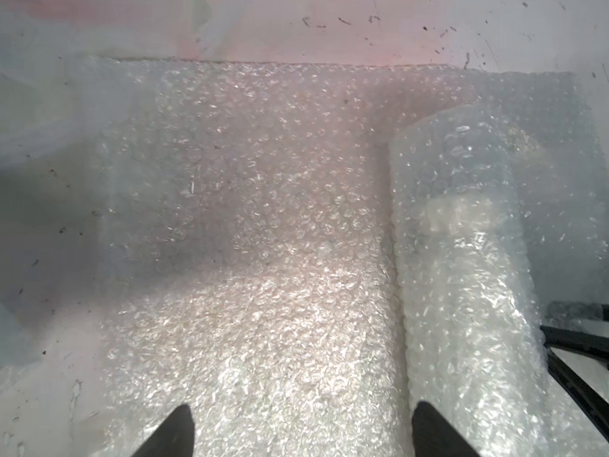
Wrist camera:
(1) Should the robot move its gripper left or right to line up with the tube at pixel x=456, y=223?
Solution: right
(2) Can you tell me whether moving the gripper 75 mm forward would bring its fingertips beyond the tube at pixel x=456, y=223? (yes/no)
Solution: No
